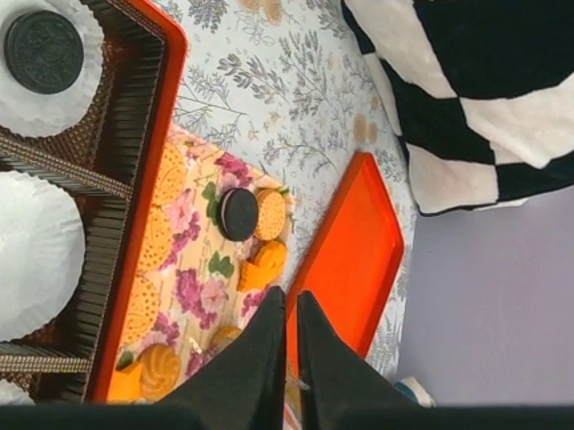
3D dist the black cookie located at (41, 37) to the orange cookie located at (272, 203): 26.2 cm
the black cookie located at (41, 37) width (real): 4.4 cm
the orange cookie located at (272, 203) distance from viewpoint: 53.7 cm
far object the black cookie located at (41, 37) vs the golden cookie located at (175, 167): the golden cookie
